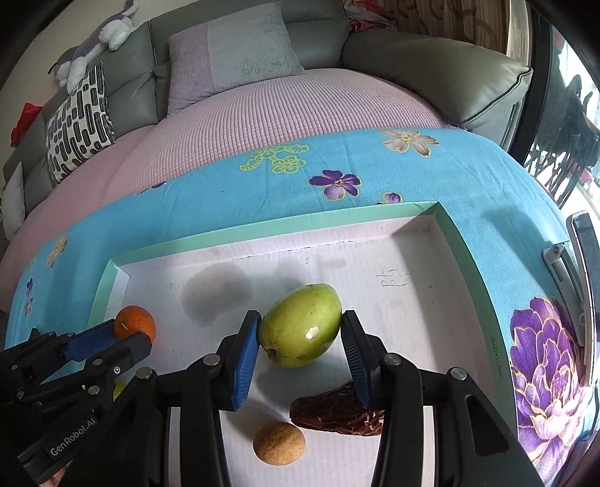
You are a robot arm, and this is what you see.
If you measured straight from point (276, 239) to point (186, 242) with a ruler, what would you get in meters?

0.071 m

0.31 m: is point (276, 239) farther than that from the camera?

no

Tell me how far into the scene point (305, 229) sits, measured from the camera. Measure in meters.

0.161 m

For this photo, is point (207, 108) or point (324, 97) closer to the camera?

point (324, 97)

